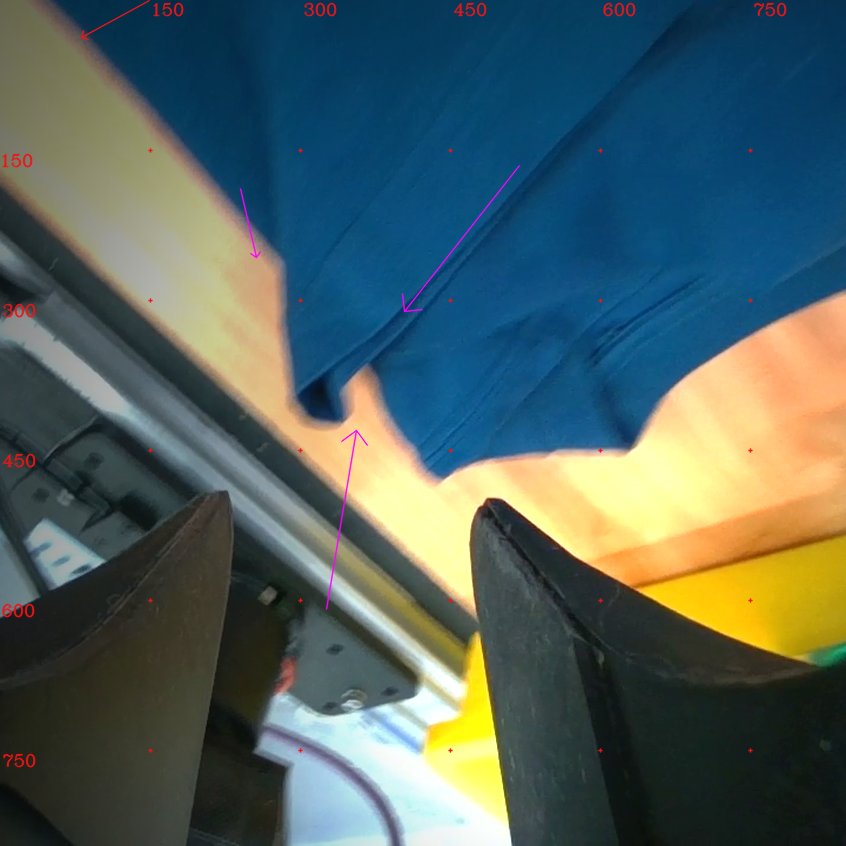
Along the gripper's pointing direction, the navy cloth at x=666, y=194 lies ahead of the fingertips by 8.2 centimetres.
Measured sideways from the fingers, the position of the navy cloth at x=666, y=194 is 8.0 centimetres to the right.
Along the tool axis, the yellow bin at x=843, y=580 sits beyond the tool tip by 3.1 centimetres.
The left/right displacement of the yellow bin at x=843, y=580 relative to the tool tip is 15.7 centimetres to the right.
